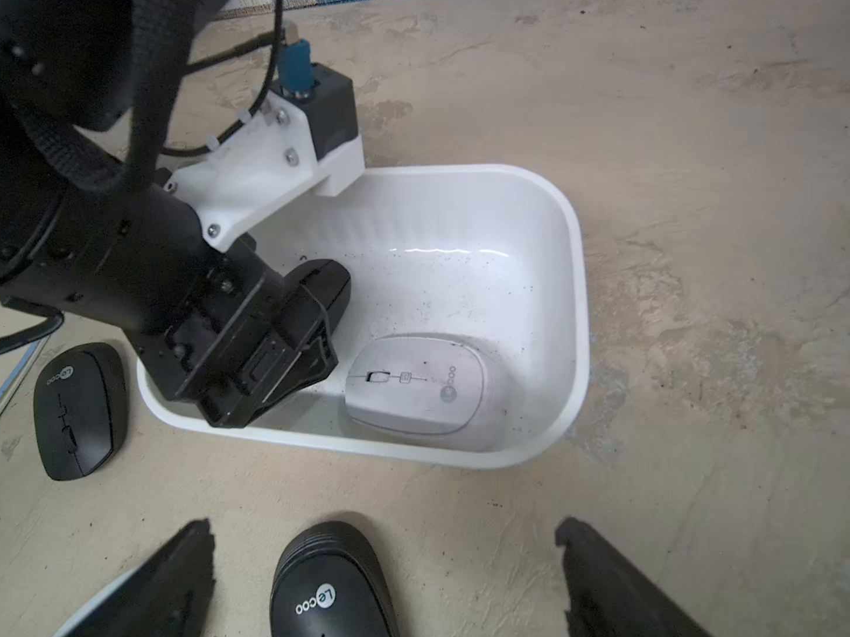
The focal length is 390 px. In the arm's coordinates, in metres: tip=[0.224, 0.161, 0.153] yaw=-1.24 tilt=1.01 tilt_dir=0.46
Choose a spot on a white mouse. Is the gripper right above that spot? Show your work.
White mouse: at (416, 389)
Where the gripper would land: (440, 562)
Offset right in the image ≈ -0.005 m
Offset up in the image ≈ 0.080 m
Image right, in the arm's axes = (cos(yaw), sin(yaw)) = (cos(-1.24), sin(-1.24)) = (0.325, -0.946)
Image up, in the arm's axes = (-sin(yaw), cos(yaw)) = (0.946, 0.325)
Move = offset right × image right + offset up × image up = -0.005 × (0.325, -0.946) + 0.080 × (0.946, 0.325) = (0.074, 0.031) m
Goal = tip + move = (0.224, 0.161) + (0.074, 0.031) = (0.298, 0.192) m
Distance to move = √(0.074² + 0.031²) = 0.080 m
Lined up (within 0.02 m)? 0.080 ≥ 0.02, so no
